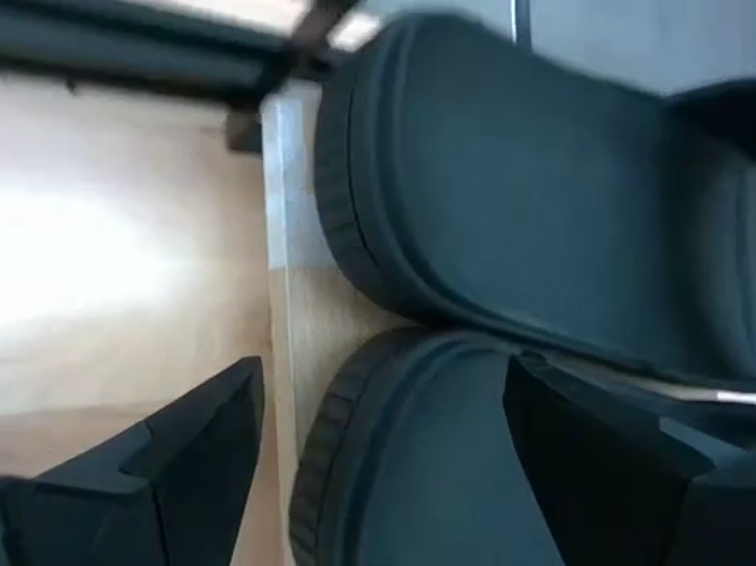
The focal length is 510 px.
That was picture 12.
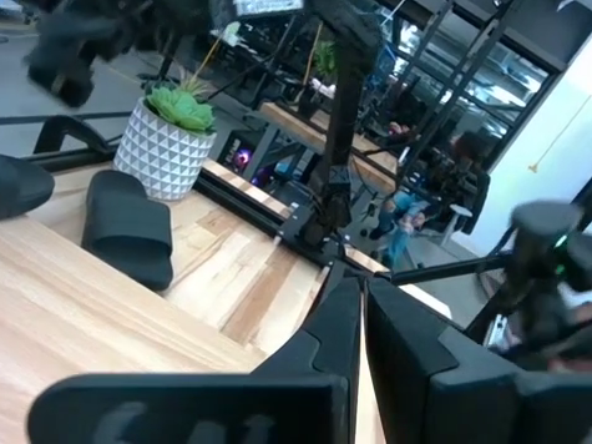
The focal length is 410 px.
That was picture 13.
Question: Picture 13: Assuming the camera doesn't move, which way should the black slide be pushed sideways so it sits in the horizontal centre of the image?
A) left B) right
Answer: B) right

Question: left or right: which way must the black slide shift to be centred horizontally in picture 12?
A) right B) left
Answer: B) left

